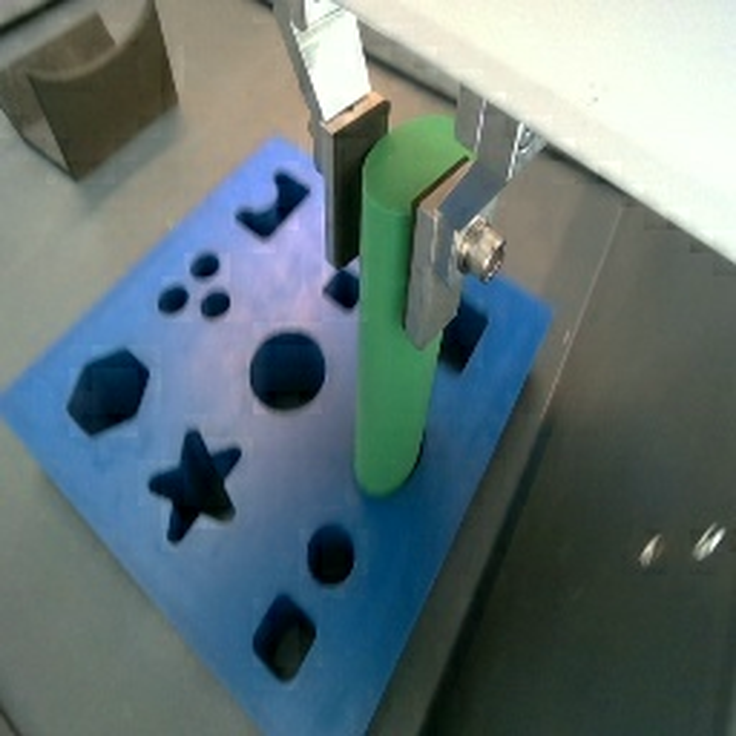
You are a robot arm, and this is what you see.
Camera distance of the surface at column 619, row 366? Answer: Approximately 24.5 cm
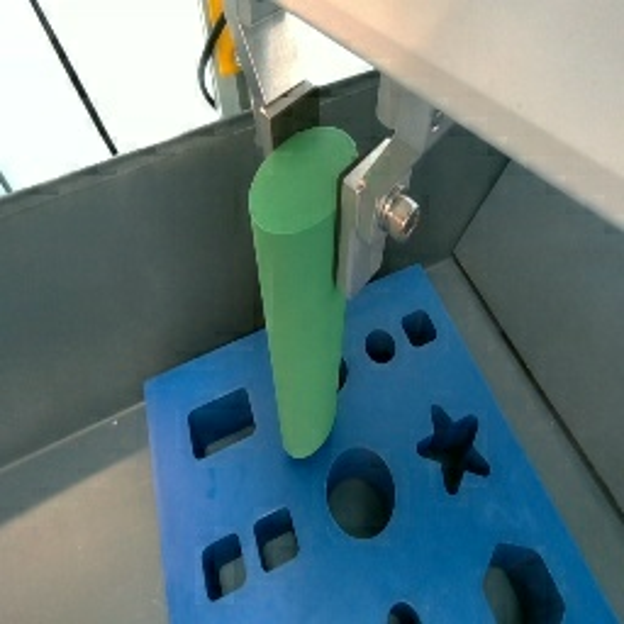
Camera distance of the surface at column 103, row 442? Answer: Approximately 30.8 cm
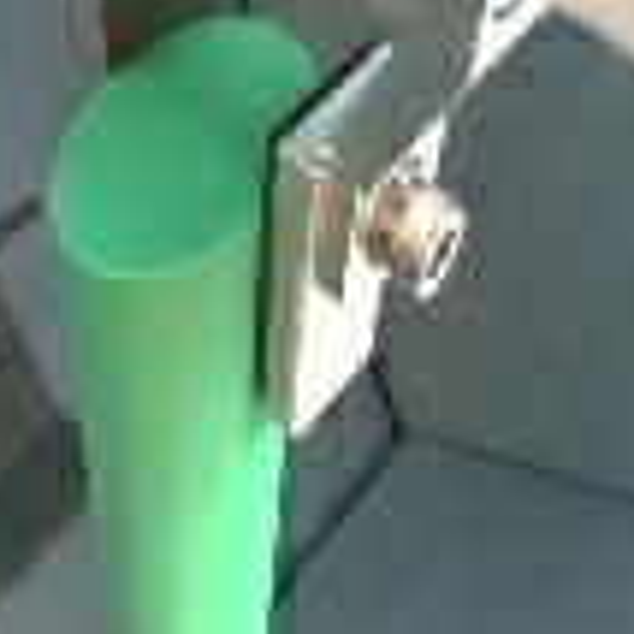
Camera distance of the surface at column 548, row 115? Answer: Approximately 57.3 cm
